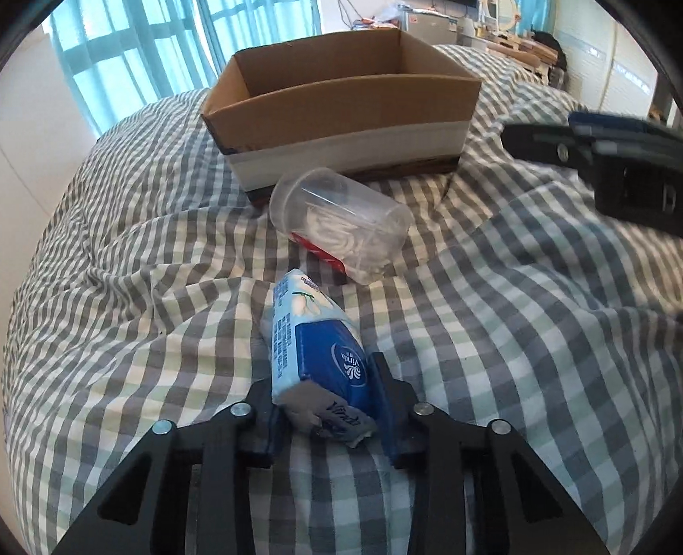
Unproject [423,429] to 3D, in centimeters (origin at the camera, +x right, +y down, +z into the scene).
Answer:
(2.5, 4.5, 6.7)

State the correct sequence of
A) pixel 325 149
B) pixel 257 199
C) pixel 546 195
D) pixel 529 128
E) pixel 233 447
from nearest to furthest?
pixel 233 447 < pixel 529 128 < pixel 546 195 < pixel 325 149 < pixel 257 199

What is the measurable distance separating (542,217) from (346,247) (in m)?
0.133

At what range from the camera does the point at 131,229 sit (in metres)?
0.224

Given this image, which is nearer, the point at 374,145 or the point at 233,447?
the point at 233,447

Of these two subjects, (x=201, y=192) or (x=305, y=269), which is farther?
(x=201, y=192)

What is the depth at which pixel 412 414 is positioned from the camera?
0.237ft

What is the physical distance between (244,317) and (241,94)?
0.256 m

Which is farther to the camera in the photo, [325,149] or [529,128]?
[325,149]

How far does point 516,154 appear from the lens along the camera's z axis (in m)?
0.092

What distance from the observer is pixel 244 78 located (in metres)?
0.250

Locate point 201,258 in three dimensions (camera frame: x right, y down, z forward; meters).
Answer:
(-0.108, -0.016, 0.185)

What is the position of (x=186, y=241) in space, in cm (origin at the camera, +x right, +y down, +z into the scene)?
(-12.7, -3.1, 19.1)

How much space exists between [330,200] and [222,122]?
0.317ft

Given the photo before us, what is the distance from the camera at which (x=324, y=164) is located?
0.672 feet

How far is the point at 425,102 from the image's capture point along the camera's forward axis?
16.6 cm

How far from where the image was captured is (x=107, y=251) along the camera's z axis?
0.206 metres

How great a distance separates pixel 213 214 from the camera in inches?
8.04

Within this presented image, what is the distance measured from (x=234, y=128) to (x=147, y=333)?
0.155 metres

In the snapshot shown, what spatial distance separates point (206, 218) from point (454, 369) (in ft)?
0.692

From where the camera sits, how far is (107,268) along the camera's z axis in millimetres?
197

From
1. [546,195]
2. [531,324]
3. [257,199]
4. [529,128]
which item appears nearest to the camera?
[529,128]

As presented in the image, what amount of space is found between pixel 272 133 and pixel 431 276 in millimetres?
152
